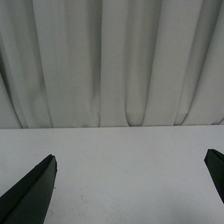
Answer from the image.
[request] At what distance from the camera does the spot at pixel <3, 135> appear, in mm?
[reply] Looks like 529 mm.
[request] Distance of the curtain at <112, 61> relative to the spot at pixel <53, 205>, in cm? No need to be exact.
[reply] I get 32 cm.
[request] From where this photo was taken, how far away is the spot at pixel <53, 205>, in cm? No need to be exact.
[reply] Estimated at 35 cm.
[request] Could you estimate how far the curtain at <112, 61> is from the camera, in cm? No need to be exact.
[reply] Its depth is about 42 cm.
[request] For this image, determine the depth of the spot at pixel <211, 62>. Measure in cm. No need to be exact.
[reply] Maybe 43 cm.
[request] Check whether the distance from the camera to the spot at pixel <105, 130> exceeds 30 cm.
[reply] Yes.
